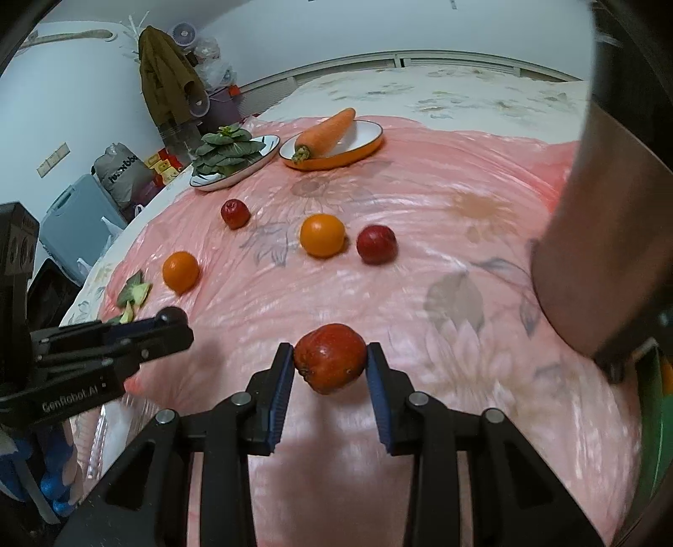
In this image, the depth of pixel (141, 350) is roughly 0.111m.
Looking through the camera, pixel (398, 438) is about 0.061m away.
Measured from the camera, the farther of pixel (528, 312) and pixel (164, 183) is pixel (164, 183).
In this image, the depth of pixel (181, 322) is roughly 0.151m.
